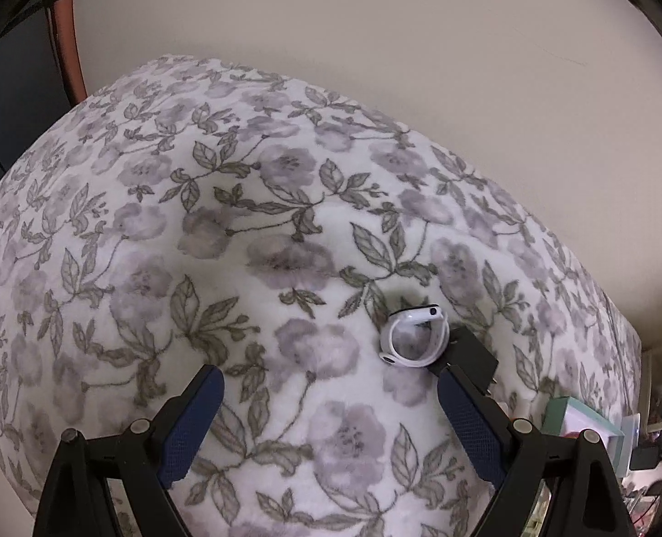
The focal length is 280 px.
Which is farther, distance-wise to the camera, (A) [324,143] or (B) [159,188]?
(A) [324,143]

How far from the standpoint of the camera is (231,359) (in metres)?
0.190

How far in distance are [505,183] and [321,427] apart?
40.8cm

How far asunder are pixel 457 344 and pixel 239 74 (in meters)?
0.509

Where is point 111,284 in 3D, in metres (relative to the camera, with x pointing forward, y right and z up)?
(0.193, -0.195, -0.009)

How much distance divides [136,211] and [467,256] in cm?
34.9

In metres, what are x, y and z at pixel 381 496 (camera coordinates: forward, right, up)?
(0.160, 0.040, -0.173)

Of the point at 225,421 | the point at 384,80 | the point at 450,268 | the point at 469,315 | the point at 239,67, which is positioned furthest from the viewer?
the point at 239,67

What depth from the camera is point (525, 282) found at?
0.919 ft

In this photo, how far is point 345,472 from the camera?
6.54 inches

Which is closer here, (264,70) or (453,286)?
(453,286)

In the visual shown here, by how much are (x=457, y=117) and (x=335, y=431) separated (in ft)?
1.352

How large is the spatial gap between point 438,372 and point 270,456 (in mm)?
145

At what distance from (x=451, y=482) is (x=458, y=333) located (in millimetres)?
133

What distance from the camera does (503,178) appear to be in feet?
1.156

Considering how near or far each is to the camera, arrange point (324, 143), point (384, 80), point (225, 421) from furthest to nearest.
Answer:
1. point (384, 80)
2. point (324, 143)
3. point (225, 421)

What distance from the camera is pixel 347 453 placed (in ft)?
0.568

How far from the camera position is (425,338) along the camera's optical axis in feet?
0.743

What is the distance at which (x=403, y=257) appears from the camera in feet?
0.854

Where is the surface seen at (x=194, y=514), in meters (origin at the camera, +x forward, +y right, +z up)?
(0.126, -0.101, -0.178)

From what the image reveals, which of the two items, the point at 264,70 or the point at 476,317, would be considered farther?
the point at 264,70

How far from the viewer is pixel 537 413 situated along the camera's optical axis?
0.209 m

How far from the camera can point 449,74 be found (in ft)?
0.957
